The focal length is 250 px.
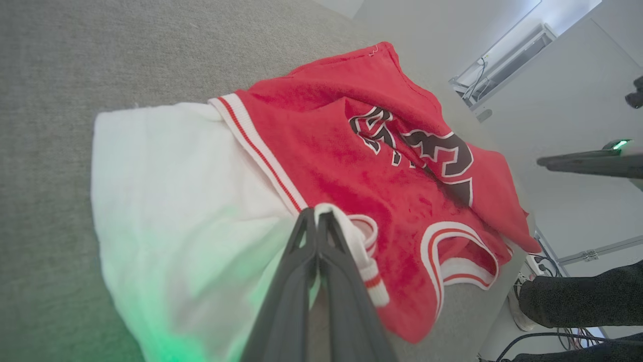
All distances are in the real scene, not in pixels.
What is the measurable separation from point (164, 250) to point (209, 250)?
0.02 metres

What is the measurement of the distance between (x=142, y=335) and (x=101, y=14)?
16.9 centimetres

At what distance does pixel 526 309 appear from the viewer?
0.73 metres

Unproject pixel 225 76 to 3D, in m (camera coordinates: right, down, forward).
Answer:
(-0.062, -0.075, 0.158)

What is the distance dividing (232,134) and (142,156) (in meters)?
0.04

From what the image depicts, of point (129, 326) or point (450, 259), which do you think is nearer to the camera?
point (129, 326)

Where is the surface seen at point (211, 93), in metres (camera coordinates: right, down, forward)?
(-0.066, -0.058, 0.144)

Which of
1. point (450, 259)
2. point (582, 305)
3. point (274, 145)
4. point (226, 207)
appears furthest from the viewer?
point (582, 305)

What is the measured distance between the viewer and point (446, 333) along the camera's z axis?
0.18 metres

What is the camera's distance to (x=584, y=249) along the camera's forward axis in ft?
3.32

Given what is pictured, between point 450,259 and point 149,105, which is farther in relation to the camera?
point 450,259

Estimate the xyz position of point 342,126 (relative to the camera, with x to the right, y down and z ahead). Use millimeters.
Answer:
(14, -43, 163)

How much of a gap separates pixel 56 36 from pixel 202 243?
126 millimetres

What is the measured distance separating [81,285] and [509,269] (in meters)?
0.38

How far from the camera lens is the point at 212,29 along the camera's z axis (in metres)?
0.17

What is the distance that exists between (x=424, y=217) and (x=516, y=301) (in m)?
0.85

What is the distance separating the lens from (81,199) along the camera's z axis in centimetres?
8.9

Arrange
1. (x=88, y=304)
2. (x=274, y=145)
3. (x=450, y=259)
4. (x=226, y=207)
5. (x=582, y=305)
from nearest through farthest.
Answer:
1. (x=88, y=304)
2. (x=226, y=207)
3. (x=274, y=145)
4. (x=450, y=259)
5. (x=582, y=305)

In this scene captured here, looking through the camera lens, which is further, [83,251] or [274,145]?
[274,145]

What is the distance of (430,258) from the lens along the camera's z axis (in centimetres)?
17.7

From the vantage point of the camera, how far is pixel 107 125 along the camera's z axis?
0.340 feet

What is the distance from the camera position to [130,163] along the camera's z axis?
100mm

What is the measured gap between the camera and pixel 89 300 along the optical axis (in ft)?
0.26
